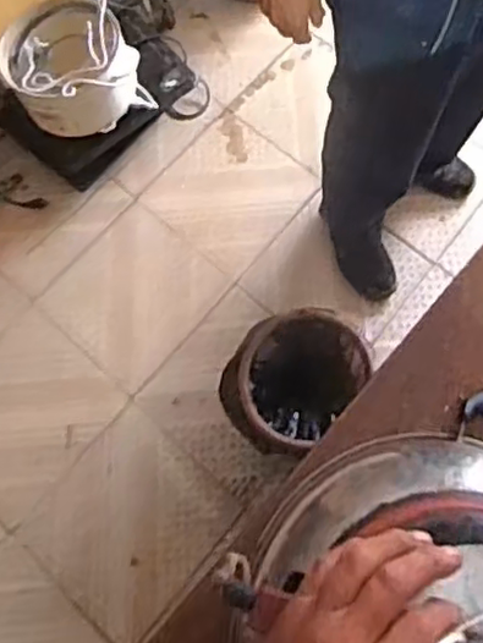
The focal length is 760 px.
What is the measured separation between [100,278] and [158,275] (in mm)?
119

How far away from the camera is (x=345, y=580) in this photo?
47.6 centimetres

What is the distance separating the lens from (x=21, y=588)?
151.5 centimetres

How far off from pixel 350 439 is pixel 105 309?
98.4 centimetres

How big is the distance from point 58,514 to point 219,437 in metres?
0.312

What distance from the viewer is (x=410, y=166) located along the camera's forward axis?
1.278m

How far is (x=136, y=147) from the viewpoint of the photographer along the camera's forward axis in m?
1.668

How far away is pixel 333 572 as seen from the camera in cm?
48.2

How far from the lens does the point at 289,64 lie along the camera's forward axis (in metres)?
1.743

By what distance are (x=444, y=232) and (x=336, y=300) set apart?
27.8cm

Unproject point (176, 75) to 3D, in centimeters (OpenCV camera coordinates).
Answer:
(-14.4, -53.2, 158.9)

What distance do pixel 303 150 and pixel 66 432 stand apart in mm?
739

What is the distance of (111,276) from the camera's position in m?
1.634

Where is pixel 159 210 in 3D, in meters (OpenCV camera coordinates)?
(-0.176, -0.244, 1.649)

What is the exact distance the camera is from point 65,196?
5.471 ft

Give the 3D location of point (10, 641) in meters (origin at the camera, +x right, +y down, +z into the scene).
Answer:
(-0.383, 0.515, 1.505)

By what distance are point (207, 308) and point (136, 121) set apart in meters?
0.416

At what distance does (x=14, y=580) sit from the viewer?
4.979ft
